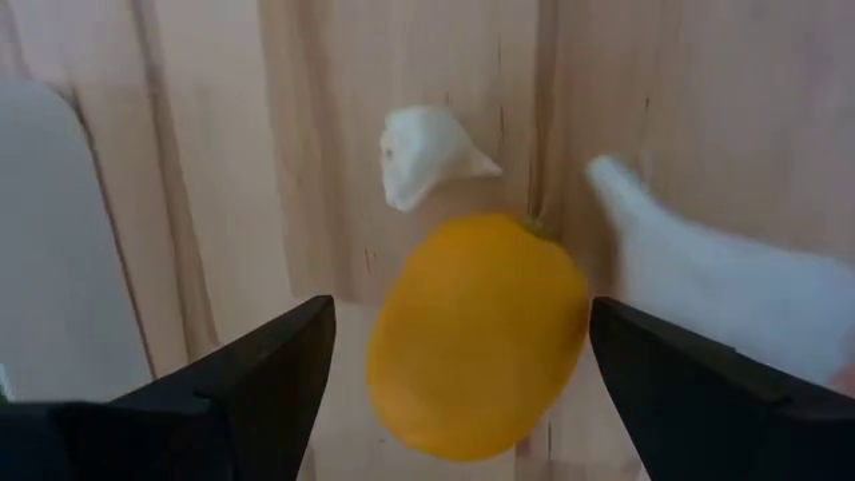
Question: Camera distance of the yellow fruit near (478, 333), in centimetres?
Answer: Roughly 10.9cm from the viewpoint.

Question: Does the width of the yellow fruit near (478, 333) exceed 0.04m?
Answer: yes

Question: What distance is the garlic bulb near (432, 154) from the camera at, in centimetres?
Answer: Depth: 12.3cm.

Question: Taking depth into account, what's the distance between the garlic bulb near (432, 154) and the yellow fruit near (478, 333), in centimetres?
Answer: Roughly 5.1cm.

